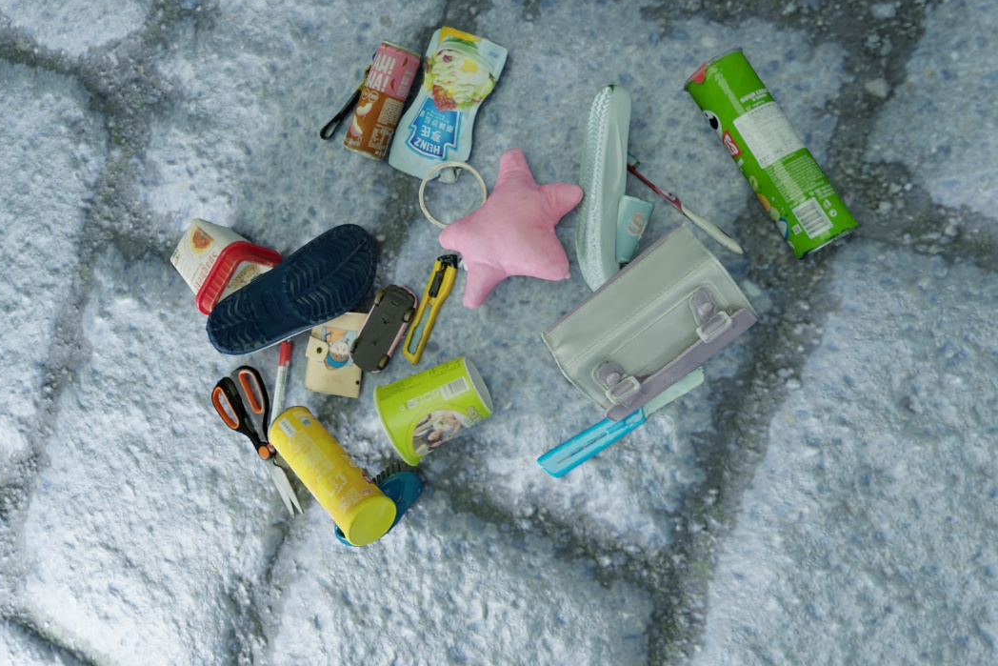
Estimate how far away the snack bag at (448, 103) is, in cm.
112.2
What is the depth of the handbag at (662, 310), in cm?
96.1
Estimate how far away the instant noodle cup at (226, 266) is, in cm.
122.2
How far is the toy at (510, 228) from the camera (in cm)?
104.8
